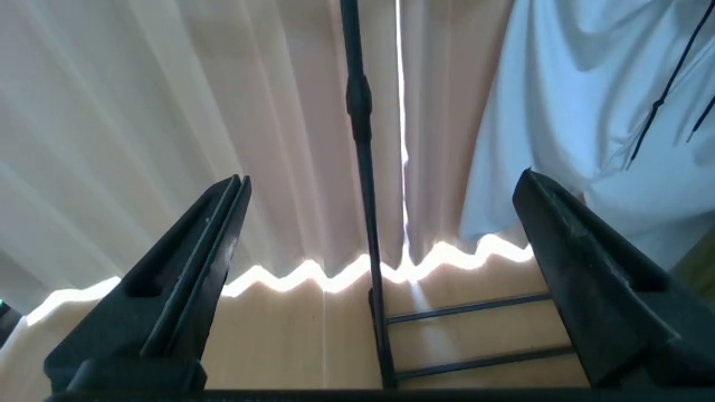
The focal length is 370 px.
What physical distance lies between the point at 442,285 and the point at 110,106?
99.5 centimetres

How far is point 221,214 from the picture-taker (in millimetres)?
127

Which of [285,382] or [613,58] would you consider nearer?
[613,58]

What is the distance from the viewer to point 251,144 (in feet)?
2.837

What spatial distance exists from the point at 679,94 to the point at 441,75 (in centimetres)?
39.6

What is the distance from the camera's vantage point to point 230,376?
1031 mm

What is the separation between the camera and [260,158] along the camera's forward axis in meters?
0.901

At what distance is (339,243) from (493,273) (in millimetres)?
498

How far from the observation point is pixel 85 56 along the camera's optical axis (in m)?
0.678

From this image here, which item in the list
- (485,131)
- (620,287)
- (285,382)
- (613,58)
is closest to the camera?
(620,287)

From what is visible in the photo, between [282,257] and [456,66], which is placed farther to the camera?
[282,257]

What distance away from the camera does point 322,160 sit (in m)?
0.914

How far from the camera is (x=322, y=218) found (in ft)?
3.410

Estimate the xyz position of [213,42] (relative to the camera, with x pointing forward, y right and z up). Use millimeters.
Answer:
(695, -270, 299)

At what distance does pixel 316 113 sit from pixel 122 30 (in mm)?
398

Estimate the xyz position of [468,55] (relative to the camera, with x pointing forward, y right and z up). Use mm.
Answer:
(740, 231, 293)

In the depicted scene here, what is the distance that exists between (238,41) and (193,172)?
0.365 metres

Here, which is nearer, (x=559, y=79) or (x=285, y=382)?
(x=559, y=79)

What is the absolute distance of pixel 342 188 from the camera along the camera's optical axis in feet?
3.283

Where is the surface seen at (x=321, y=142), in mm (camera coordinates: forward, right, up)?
(879, -81, 137)

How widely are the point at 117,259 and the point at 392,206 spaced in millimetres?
860

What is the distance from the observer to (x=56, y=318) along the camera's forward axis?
1.225 m

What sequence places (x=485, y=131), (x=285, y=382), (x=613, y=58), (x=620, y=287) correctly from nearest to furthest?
(x=620, y=287)
(x=613, y=58)
(x=485, y=131)
(x=285, y=382)
